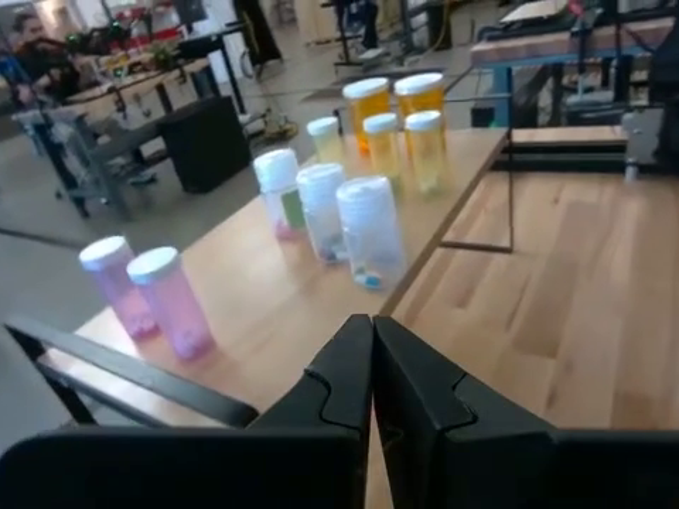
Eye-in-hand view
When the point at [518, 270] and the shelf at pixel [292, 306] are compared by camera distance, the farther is the point at [518, 270].
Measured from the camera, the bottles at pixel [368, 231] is 27 cm away.
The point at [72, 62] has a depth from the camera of 293 cm.
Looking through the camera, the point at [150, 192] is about 346 cm away.
